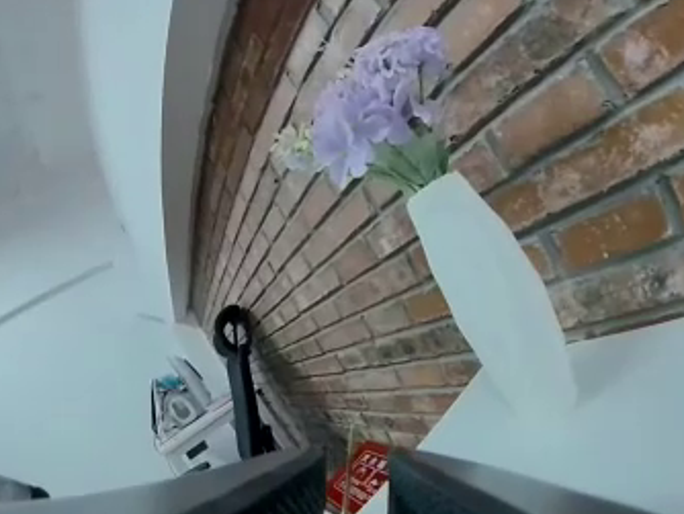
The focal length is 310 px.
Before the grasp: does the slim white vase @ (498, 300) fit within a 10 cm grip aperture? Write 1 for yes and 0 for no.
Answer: 1
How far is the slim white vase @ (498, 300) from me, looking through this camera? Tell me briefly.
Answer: 21.8 cm.
